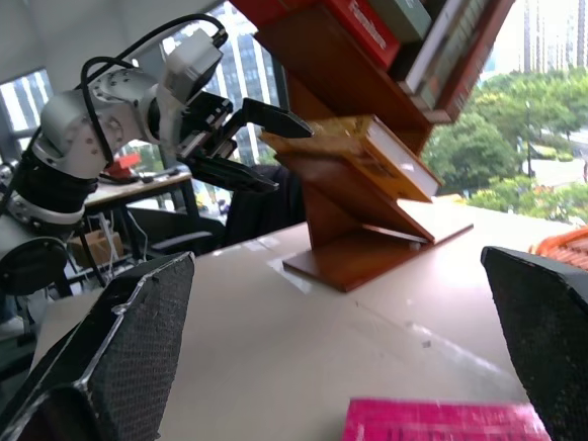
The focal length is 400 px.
What depth does the camera see the spot at pixel 102,142 at? Roughly is fine.
14 inches

Tell me which of the spot at pixel 528,385 and the book located at 361,148 sits nearer to the lens.
The spot at pixel 528,385

Give the depth of the spot at pixel 153,337 relative to the camera. Roughly is fine.
3 inches

Depth reading at the spot at pixel 483,411? Roughly is fine.
9 inches

